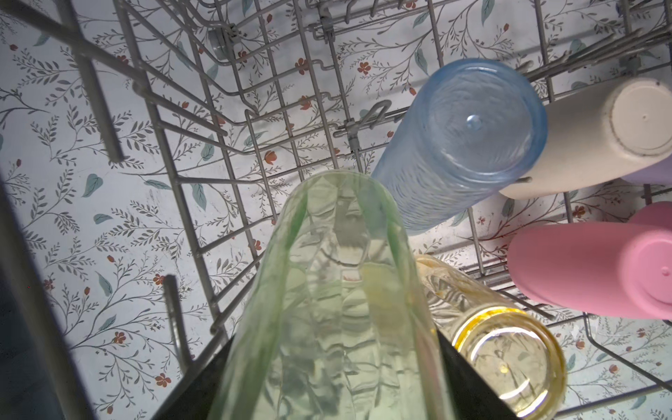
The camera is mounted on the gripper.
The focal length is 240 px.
(1) Along the viewing direction, how far away is point column 517, row 209? Round it.
Solution: 12 inches
(2) Along the viewing direction, how far away is point column 417, row 186? Round it.
Solution: 5 inches
(3) Along the viewing direction, how far away is point column 436, row 250? Round it.
Solution: 12 inches
(4) Along the viewing direction, how far away is point column 515, row 218? Round it.
Solution: 12 inches
